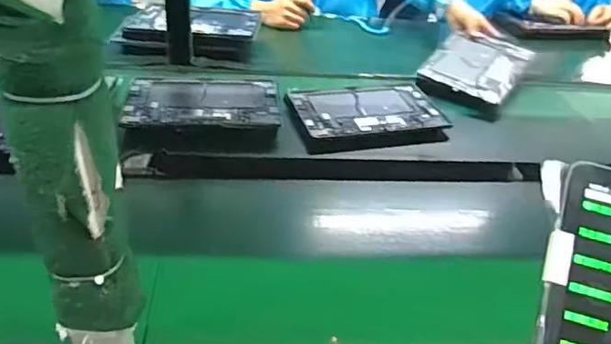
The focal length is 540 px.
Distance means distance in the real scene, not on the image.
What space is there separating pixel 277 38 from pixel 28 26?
1.052 m

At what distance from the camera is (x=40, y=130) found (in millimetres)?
321

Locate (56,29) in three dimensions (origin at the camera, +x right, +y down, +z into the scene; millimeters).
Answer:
(-133, -76, 285)

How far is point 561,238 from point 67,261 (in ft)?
1.046

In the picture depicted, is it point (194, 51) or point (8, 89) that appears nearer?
point (8, 89)

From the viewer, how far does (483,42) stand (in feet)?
3.799

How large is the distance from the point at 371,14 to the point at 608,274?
4.221 ft

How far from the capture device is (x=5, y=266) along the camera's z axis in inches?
28.69

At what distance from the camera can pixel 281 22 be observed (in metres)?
1.259

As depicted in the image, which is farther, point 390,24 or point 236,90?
point 390,24

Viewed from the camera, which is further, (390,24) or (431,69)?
(390,24)

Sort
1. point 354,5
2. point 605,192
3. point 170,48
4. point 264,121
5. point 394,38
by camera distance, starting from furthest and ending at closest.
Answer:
point 354,5 → point 394,38 → point 170,48 → point 264,121 → point 605,192

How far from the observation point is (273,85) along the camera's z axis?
3.211 feet

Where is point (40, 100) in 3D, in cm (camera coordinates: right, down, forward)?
(-15.4, -4.1, 31.1)

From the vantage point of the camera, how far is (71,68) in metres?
0.304

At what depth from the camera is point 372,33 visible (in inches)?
52.67

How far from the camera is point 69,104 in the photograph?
31.7cm

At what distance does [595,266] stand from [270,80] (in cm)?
80.1

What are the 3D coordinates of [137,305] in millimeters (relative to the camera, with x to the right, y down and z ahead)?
(-140, 110, 445)

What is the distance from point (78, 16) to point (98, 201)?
123mm

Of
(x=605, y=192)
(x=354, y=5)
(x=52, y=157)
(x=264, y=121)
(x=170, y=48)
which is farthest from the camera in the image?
(x=354, y=5)

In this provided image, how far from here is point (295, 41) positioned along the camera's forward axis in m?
1.308

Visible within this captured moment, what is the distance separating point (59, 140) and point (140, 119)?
20.84 inches
